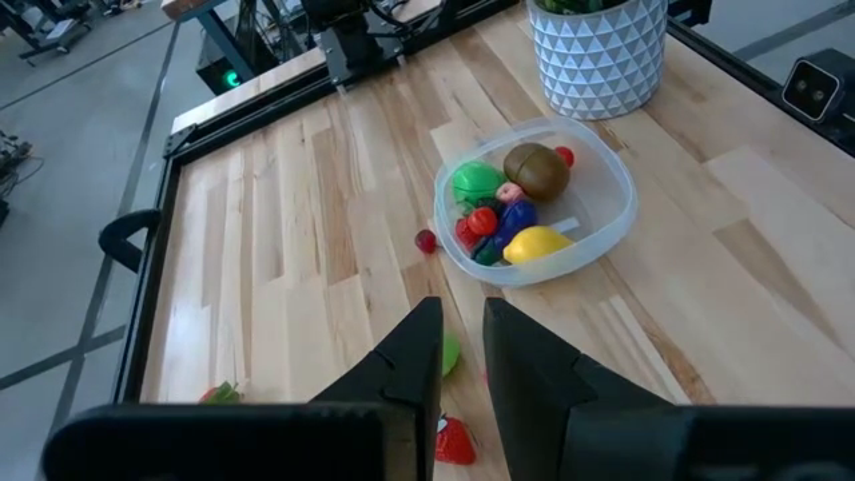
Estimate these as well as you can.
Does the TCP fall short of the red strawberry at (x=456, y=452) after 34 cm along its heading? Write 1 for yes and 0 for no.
0

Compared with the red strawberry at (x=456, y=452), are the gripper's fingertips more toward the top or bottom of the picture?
top

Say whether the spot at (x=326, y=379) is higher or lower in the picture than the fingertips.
lower

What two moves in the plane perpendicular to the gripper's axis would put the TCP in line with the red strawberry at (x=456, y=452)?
0.8 cm to the right / 19.0 cm down

